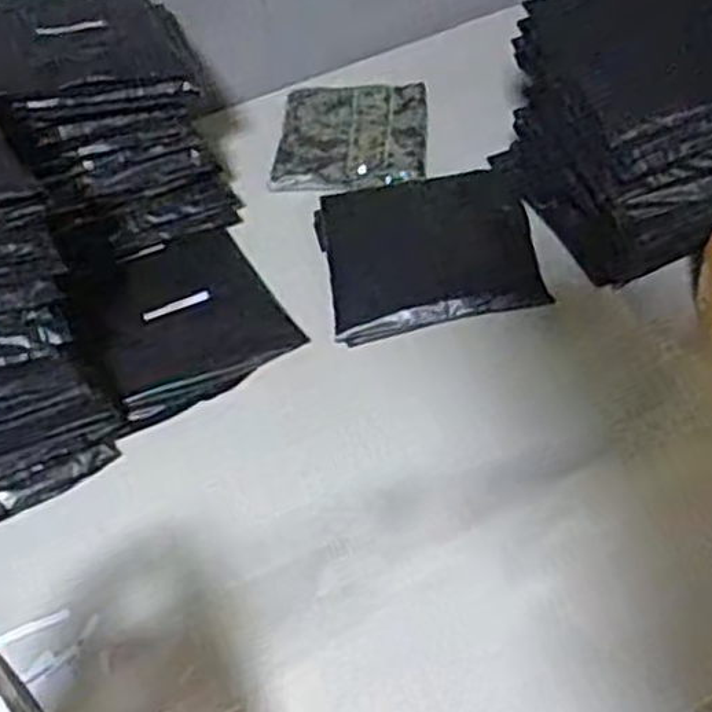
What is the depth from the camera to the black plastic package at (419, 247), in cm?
64.8
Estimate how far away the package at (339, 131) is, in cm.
74.5
